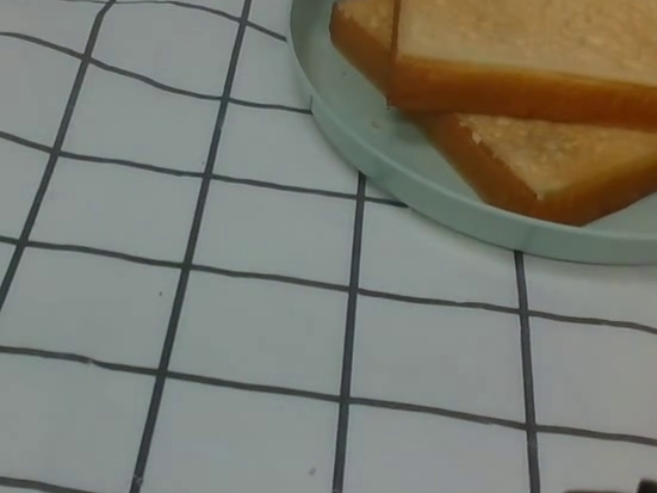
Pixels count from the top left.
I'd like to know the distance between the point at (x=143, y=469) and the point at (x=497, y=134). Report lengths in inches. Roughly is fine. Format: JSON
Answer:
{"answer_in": 6}
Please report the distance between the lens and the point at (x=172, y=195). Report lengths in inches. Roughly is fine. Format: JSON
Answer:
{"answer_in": 13}
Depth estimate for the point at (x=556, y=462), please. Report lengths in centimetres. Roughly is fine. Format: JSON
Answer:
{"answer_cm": 28}
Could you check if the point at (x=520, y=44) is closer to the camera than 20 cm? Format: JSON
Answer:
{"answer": false}
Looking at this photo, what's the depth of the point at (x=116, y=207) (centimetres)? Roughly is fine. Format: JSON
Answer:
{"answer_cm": 32}
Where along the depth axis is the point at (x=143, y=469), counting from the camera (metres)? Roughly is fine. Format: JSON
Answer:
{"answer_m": 0.26}
